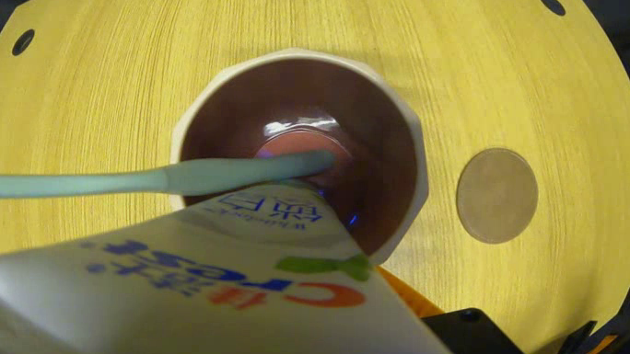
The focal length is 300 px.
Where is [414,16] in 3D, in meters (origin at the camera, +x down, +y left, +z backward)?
(-0.252, -0.146, -0.340)

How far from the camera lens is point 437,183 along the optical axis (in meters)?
0.313

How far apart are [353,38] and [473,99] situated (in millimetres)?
182

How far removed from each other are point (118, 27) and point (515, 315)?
75.2cm

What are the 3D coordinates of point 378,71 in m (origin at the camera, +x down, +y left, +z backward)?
(-0.143, -0.078, -0.329)

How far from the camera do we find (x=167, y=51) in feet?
1.089

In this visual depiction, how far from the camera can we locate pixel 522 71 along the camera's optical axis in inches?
13.03

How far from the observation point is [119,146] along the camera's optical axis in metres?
0.313

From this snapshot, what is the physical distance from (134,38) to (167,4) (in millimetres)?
81

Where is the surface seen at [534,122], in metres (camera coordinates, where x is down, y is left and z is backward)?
(-0.069, -0.306, -0.319)

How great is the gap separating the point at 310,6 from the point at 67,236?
50.2cm

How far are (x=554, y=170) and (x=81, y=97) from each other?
27.09 inches

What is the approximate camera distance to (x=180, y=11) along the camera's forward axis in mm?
338

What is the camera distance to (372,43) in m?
0.334

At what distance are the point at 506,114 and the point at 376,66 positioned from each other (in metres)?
0.191

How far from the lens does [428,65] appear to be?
0.332 meters

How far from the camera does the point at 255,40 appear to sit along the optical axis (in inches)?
13.25

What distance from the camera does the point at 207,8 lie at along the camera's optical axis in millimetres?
339
